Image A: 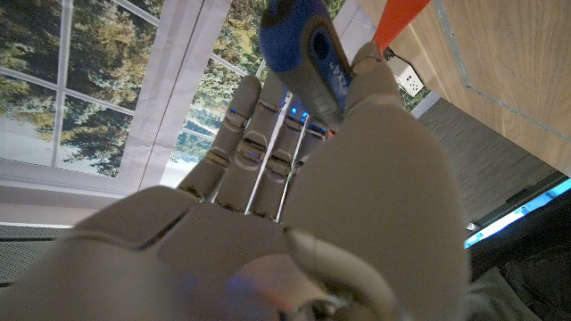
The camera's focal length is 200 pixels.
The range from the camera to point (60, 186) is 51.0 cm.
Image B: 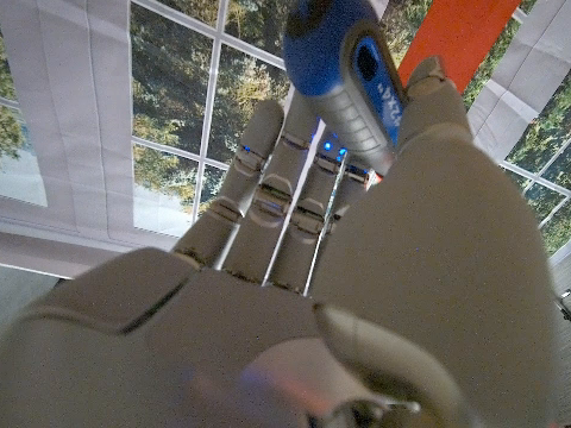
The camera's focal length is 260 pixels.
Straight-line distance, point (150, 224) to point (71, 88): 25.6 cm.
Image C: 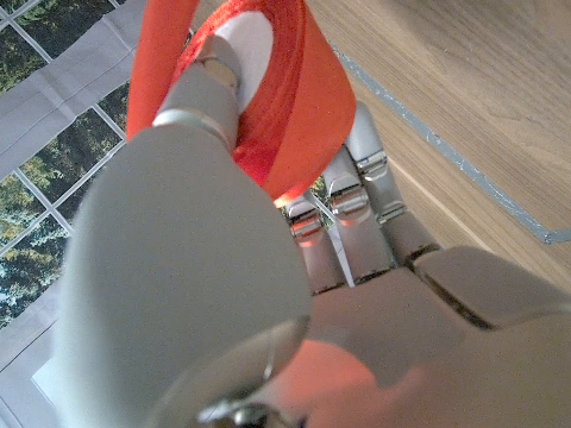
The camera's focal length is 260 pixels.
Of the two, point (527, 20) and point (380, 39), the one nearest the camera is point (527, 20).
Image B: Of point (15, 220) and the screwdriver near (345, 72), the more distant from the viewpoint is point (15, 220).
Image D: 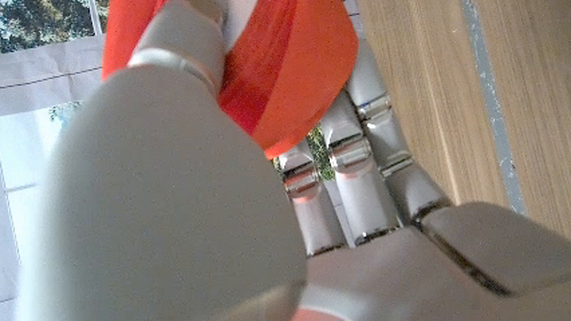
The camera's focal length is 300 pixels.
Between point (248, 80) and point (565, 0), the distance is 27.4 cm.
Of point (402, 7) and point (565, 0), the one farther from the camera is point (402, 7).
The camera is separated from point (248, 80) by 9.8 cm.
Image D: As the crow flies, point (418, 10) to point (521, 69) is 17.4 cm.
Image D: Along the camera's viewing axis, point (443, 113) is 40.0 cm out.
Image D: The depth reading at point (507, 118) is 30.2 cm.
